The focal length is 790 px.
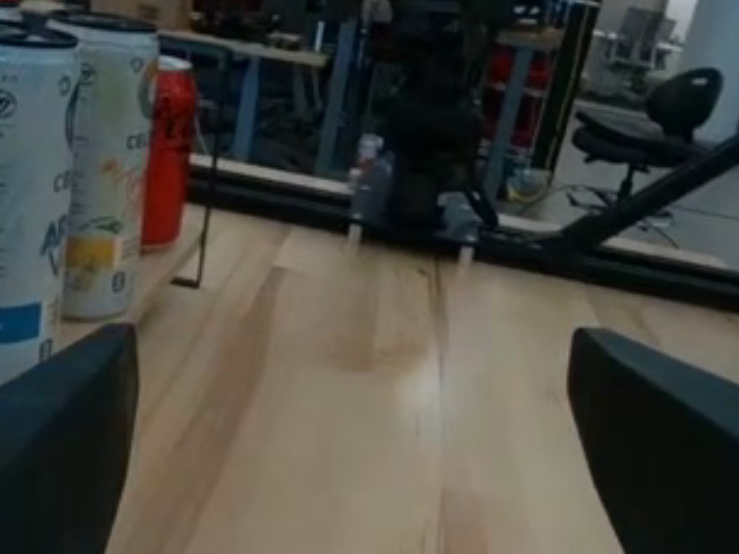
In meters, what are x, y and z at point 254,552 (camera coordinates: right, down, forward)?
(-0.051, 0.119, 0.344)

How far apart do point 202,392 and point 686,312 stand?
0.488 meters

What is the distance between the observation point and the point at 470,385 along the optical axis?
529mm

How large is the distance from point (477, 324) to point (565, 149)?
3.660 metres

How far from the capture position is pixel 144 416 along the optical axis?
16.44 inches

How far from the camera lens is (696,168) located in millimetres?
729

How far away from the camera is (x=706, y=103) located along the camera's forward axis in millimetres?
3535

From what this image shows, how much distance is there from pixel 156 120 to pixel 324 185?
0.417 metres

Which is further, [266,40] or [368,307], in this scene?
[266,40]

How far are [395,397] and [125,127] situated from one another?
0.232 meters

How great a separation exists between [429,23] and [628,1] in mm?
4382

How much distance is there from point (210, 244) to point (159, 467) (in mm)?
315

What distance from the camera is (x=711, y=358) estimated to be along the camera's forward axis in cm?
65.5

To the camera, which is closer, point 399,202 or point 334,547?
point 334,547

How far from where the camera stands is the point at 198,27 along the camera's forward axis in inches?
124.96

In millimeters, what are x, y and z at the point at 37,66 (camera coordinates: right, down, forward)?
(-123, -78, 277)

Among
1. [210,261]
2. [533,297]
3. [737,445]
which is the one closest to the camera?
[737,445]

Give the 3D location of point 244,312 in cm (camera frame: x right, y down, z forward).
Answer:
(-9.1, 2.5, 56.0)

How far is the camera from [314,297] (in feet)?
1.998

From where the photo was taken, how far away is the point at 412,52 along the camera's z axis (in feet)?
2.222

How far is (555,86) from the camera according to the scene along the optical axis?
392.2 centimetres

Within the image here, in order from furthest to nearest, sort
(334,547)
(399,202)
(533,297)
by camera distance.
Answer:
1. (399,202)
2. (533,297)
3. (334,547)

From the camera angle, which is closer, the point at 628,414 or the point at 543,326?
the point at 628,414
